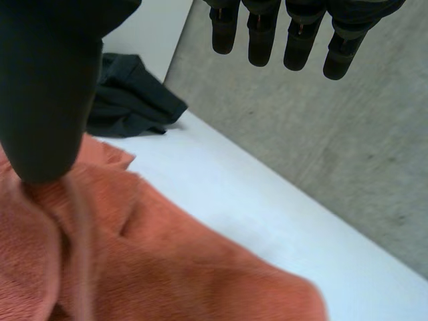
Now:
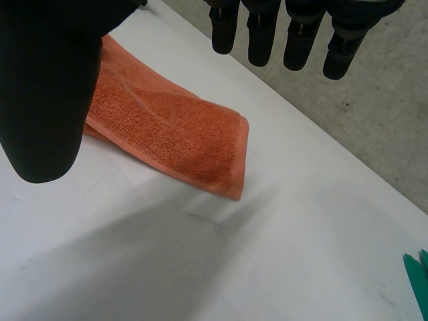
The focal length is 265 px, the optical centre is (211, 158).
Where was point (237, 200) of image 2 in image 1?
out of view
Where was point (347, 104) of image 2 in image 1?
[401, 217]
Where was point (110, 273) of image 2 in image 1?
out of view
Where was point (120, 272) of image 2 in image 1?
out of view
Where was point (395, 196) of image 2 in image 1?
out of view
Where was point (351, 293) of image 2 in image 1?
out of view
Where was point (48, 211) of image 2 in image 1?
out of view
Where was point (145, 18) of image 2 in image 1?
[175, 137]
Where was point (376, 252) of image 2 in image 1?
out of view
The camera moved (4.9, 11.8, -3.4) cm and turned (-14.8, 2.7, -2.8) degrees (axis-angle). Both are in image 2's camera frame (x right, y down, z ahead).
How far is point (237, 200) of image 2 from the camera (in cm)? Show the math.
In image 1: out of view, so can't triangulate
Estimated depth ≈ 26.9 cm
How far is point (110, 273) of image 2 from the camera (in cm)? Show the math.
In image 1: out of view, so can't triangulate
Estimated depth ≈ 16.1 cm
